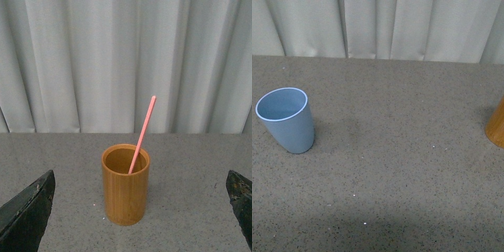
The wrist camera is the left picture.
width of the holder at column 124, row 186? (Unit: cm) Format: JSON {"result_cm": 7.5}
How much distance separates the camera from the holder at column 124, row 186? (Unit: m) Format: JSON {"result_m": 0.332}
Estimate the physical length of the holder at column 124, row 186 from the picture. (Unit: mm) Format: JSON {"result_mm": 149}
